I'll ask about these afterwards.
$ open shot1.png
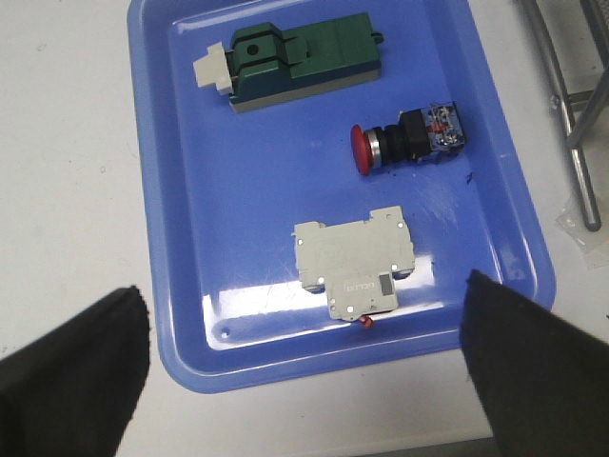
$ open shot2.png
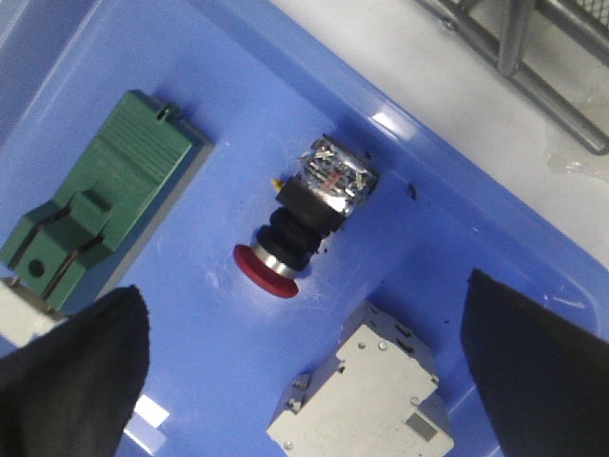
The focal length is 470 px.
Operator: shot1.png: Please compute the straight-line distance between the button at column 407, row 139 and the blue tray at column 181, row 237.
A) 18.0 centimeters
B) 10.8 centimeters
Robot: A
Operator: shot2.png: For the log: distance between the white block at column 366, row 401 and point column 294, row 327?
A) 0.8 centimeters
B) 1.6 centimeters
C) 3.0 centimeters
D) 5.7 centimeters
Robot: D
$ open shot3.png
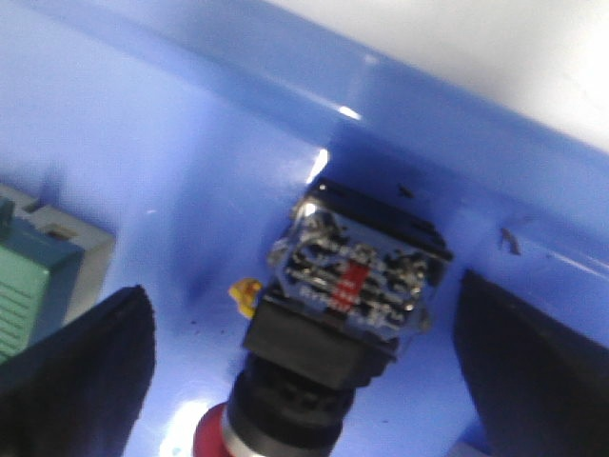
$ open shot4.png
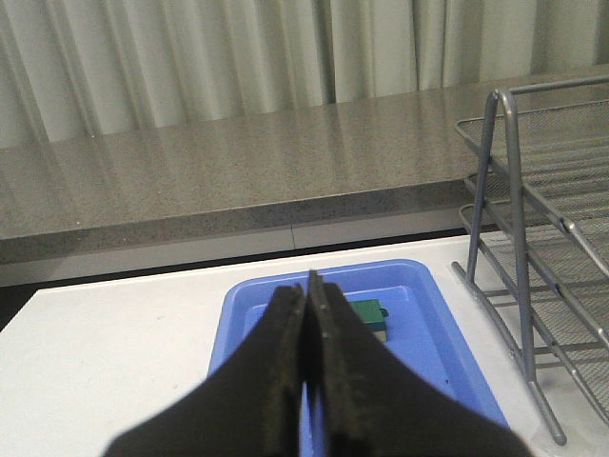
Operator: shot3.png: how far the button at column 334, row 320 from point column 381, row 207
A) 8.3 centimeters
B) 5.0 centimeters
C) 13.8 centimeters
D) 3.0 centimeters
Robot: D
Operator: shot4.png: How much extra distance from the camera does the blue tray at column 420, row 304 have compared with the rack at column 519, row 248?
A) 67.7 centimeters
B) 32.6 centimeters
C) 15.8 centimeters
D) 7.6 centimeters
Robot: C
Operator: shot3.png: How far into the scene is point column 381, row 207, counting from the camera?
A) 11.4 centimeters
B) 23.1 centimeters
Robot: A
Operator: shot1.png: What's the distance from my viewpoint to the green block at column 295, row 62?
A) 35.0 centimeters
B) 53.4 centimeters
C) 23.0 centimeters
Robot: A
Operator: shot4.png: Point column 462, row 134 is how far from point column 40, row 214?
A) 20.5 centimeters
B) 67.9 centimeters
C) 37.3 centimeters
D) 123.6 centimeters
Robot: B
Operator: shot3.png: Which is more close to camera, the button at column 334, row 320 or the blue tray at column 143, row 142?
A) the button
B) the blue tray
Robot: A
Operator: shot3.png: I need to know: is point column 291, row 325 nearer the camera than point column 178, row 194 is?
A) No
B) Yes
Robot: B
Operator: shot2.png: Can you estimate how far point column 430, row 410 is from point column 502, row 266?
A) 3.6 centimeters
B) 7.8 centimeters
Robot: B
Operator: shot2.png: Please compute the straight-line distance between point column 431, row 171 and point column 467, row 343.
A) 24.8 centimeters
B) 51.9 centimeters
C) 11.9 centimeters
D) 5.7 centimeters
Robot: C
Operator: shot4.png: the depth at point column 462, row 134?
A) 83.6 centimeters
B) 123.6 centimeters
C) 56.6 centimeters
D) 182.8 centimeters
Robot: C
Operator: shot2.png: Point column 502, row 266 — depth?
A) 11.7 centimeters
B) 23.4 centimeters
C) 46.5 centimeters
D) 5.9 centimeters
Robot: B
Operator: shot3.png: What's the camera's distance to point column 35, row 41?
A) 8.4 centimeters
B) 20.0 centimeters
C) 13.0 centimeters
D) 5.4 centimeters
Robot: C
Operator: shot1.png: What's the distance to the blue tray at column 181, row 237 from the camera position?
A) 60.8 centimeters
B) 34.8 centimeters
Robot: B
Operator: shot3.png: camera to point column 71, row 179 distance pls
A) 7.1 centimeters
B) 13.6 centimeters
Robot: B
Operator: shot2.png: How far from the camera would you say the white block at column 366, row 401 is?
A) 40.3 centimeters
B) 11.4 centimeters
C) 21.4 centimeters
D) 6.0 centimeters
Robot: C
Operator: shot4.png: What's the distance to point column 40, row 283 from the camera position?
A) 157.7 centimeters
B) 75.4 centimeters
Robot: B
